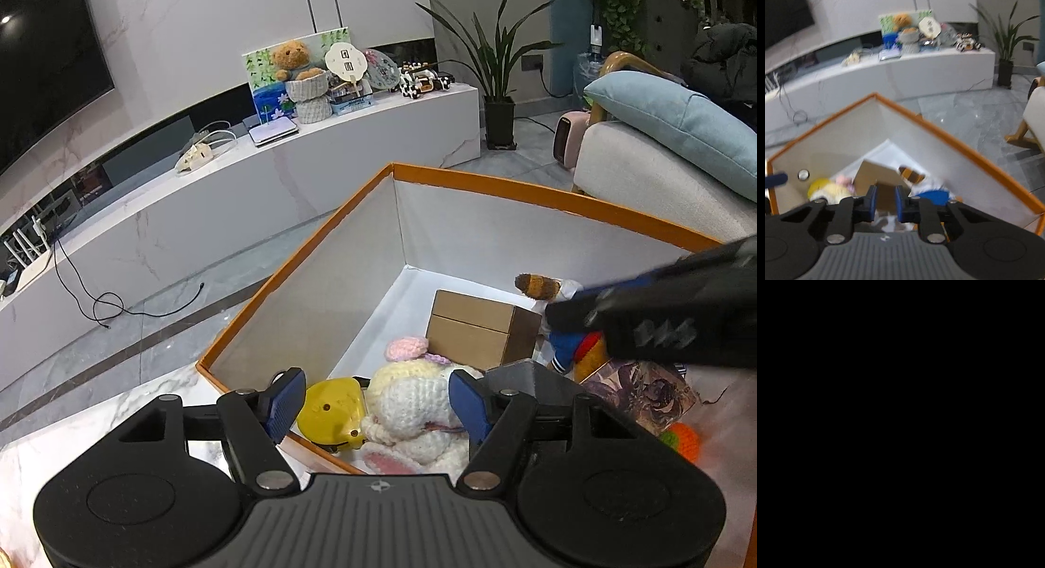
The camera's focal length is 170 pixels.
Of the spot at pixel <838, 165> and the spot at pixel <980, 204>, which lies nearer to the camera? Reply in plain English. Between the spot at pixel <838, 165> and the spot at pixel <980, 204>, the one closer to the camera is the spot at pixel <980, 204>.
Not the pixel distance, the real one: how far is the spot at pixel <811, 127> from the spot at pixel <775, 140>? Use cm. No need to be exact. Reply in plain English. The spot at pixel <775, 140> lies at a distance from the spot at pixel <811, 127> of about 38 centimetres.
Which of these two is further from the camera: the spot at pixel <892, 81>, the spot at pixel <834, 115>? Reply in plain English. Of the spot at pixel <892, 81> and the spot at pixel <834, 115>, the one farther from the camera is the spot at pixel <892, 81>.
